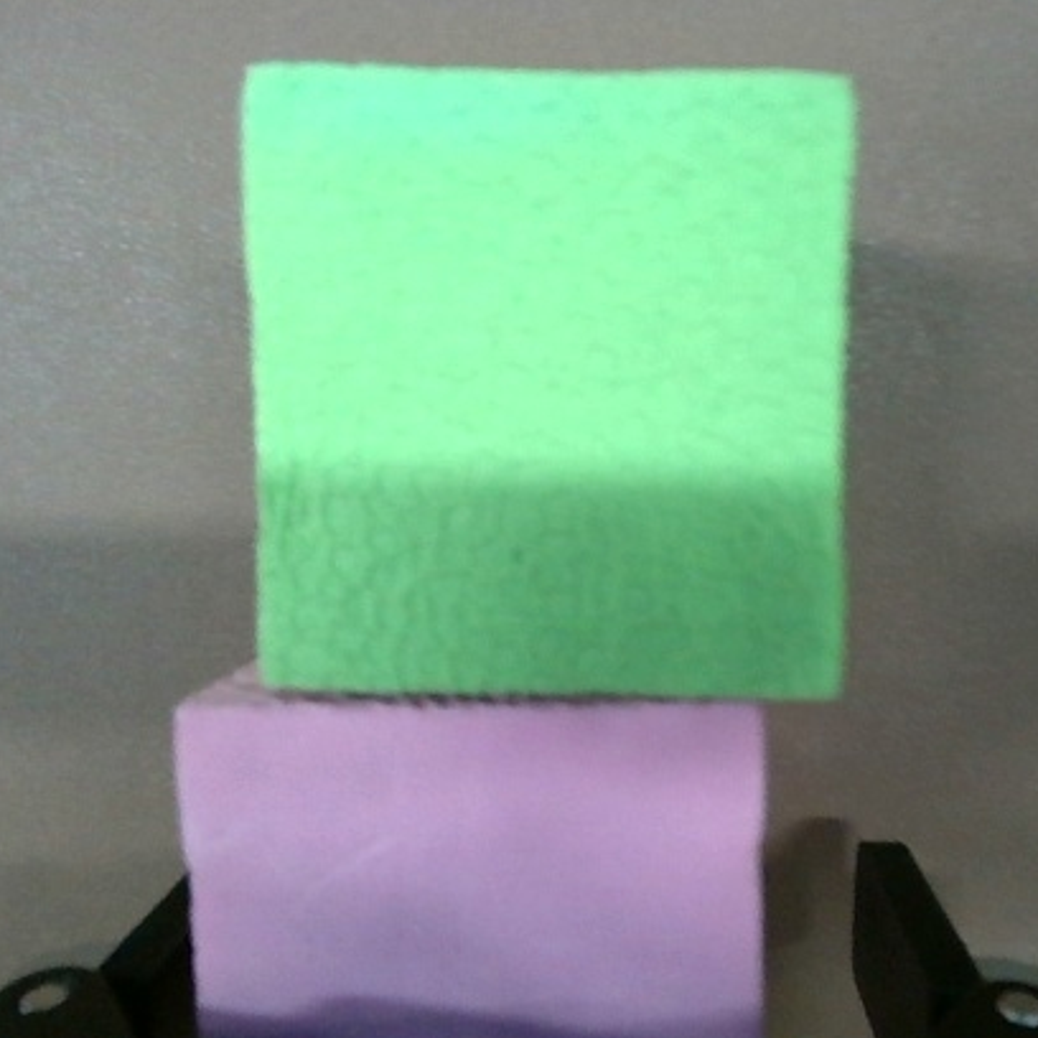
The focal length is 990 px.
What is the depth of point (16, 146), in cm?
14.9
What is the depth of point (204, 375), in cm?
15.2
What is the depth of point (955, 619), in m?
0.154
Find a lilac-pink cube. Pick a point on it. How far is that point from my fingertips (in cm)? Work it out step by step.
Where the fingertips would meet: pixel (566, 890), depth ≈ 16.4 cm
Lilac-pink cube: pixel (471, 863), depth ≈ 9.7 cm
Ahead = object depth - fingertip depth = 9.7 - 16.4 = -6.7 cm
Right of the fingertips ≈ -0.5 cm
Down from the fingertips ≈ -2.8 cm
Distance = √(ahead² + right² + down²) = √((-6.7)² + (-0.5)² + (-2.8)²) = 7.3 cm
